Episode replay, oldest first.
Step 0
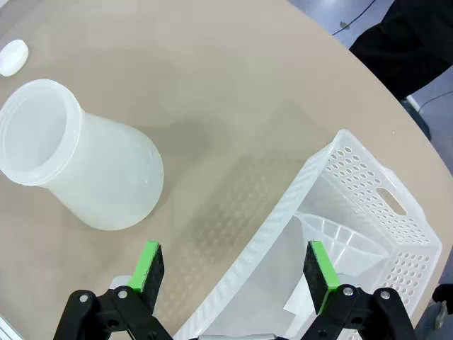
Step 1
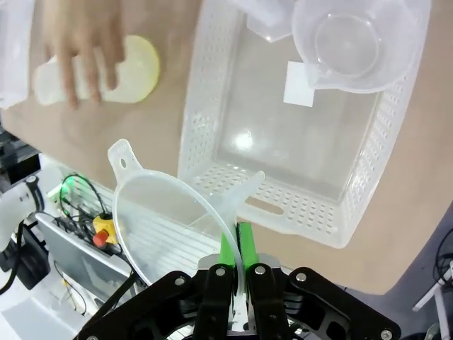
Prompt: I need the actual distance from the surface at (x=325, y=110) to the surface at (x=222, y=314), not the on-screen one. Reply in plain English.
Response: The distance is about 27.1 centimetres.

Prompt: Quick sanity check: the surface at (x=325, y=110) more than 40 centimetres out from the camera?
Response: no

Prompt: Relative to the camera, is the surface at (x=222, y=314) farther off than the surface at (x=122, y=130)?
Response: no

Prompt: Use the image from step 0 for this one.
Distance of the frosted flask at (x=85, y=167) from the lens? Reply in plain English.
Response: About 11.0 centimetres.

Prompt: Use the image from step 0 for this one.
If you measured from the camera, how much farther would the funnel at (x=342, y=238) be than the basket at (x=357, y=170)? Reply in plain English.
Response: Depth difference is 4.0 centimetres.

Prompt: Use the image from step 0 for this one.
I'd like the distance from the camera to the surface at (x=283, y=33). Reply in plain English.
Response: About 31.1 centimetres from the camera.

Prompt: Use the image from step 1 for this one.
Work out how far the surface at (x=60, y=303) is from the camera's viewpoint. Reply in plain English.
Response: About 98.1 centimetres.

